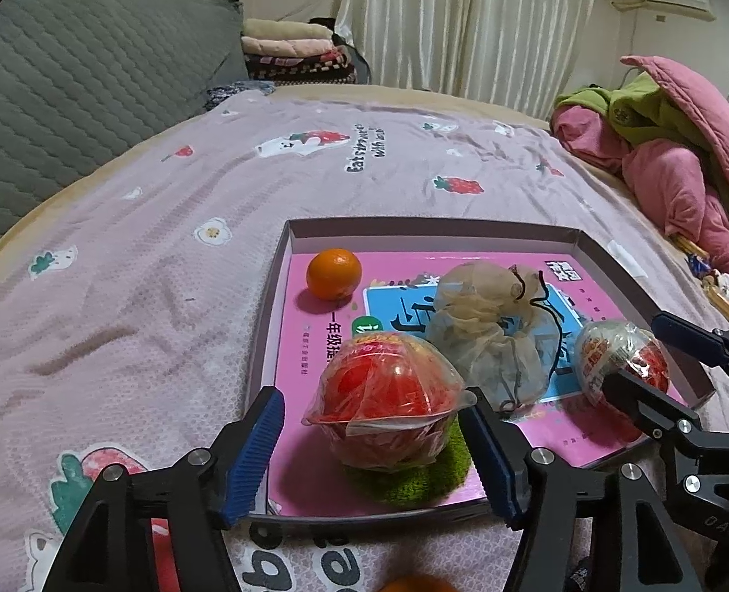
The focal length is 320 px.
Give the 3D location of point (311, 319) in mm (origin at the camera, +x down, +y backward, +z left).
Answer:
(16, -214, 36)

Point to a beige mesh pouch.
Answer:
(488,335)

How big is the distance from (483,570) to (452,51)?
288.4 cm

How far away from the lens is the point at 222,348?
0.191 m

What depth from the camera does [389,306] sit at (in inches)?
8.92

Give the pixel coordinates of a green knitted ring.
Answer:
(410,477)

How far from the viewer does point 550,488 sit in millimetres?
57

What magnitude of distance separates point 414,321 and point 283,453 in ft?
0.396

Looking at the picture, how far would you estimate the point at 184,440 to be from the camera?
138 millimetres

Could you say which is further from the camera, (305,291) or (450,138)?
(450,138)

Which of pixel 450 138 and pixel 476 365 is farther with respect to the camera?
pixel 450 138

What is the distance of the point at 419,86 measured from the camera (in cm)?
222.8

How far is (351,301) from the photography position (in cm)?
23.0

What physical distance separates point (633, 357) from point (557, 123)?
1.003 meters

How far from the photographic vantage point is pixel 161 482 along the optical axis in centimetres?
6.3

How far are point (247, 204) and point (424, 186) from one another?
22.3 cm

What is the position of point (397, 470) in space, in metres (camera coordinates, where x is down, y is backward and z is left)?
(0.066, -0.109, -0.012)

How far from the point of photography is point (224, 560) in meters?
0.043

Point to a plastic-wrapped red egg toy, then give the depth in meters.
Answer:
(384,405), 0.093 meters

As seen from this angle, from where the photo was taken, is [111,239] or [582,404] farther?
[111,239]

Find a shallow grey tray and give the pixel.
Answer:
[431, 227]
